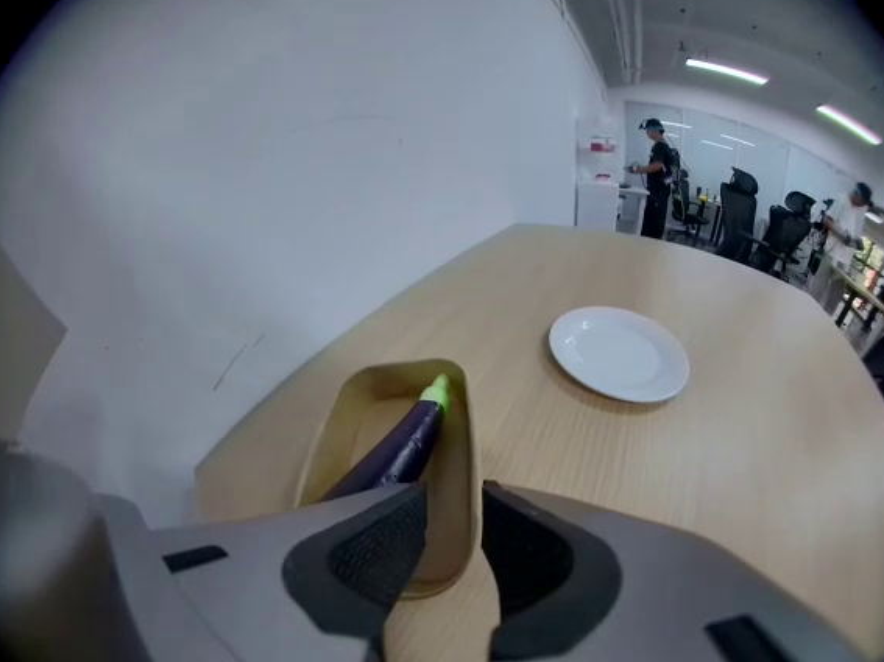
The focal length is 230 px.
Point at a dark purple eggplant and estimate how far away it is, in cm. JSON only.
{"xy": [401, 447], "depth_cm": 13.8}
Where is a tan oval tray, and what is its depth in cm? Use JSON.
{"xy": [462, 478], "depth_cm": 16.2}
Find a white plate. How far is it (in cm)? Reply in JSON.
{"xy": [621, 352], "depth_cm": 21.7}
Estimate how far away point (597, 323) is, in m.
0.26
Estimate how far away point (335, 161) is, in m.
0.25
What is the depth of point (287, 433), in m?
0.23
